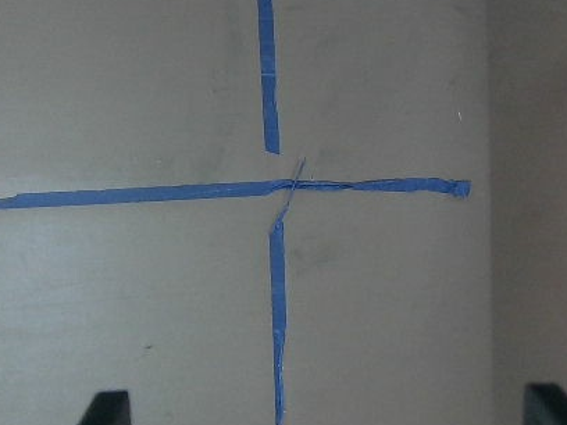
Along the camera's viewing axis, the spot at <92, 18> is 40.9 cm out.
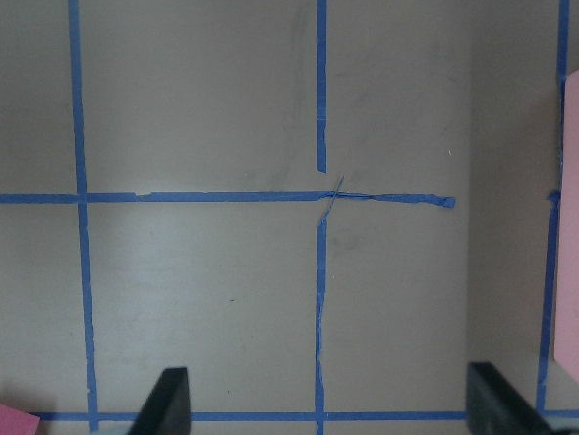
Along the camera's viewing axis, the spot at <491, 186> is 45.8 cm out.
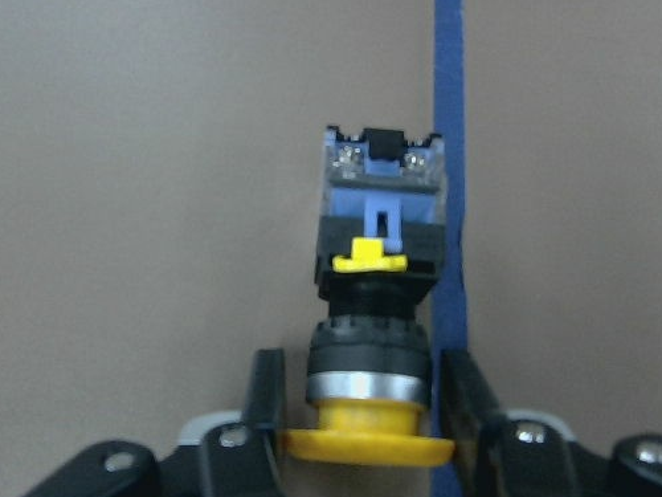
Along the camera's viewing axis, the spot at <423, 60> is 20.4 cm out.
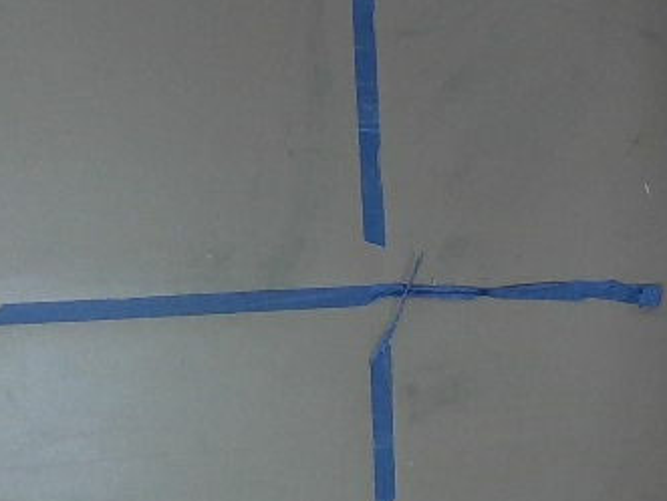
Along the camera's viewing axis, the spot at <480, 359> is 44.0 cm out.
